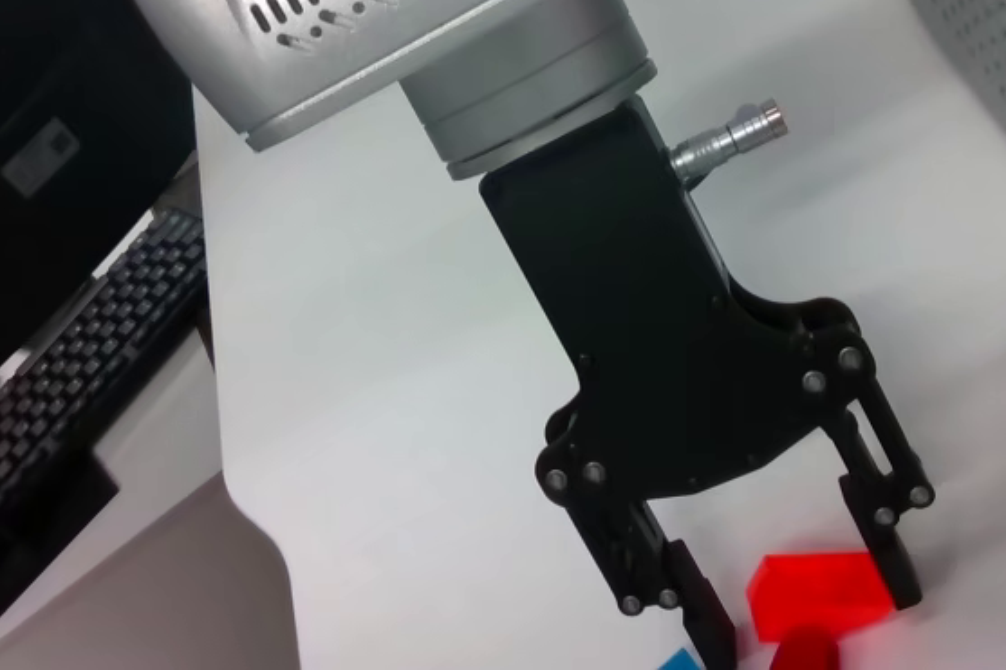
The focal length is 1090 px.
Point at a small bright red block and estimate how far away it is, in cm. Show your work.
Pixel: (831, 593)
Opposite edges: (750, 600), (887, 591)
Apparent size = sqrt((887 - 750)^2 + (600 - 591)^2) = 137 px
Physical size ≈ 3.5 cm
Distance = focal length * physical size / apparent size = 1090 * 3.5 / 137 = 27.8 cm
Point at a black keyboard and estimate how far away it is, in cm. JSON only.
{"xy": [0, 472], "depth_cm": 80.7}
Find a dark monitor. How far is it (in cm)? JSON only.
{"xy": [65, 136], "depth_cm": 73.0}
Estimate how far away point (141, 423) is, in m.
0.808
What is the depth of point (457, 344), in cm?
41.8
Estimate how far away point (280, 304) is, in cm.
48.2
